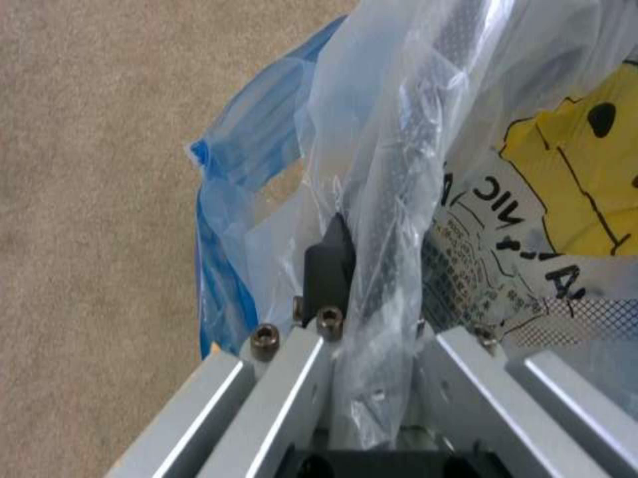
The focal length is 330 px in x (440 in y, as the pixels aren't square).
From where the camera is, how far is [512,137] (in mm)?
190

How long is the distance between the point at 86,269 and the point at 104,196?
66 millimetres

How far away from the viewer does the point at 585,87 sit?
164 millimetres

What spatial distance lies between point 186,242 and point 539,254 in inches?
14.25

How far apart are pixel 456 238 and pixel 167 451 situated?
8.33 inches

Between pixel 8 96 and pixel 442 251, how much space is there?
472 millimetres

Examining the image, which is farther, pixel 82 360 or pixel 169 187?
pixel 169 187

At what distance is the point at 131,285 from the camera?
0.372 m

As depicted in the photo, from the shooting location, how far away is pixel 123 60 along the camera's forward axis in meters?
0.409

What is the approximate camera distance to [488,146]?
0.191 meters

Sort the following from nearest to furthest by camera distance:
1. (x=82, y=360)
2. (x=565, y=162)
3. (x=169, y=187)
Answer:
(x=565, y=162) < (x=82, y=360) < (x=169, y=187)

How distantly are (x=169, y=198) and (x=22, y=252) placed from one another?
0.151m

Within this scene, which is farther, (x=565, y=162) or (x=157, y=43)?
(x=157, y=43)

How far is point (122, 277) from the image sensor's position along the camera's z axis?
14.55 inches

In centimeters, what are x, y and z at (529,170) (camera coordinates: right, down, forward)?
(12.7, -3.3, 19.6)

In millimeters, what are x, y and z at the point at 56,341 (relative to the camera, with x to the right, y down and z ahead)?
(-278, 78, 338)

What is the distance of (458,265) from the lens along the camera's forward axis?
0.238m

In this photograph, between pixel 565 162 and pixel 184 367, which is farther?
pixel 184 367

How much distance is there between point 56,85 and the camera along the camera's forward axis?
1.237 ft

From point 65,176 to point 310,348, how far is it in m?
0.408

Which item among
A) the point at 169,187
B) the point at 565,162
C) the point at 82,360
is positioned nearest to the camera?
the point at 565,162

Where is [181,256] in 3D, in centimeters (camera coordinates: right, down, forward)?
(-16.9, 1.2, 39.6)

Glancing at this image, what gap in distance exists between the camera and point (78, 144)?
1.230 feet
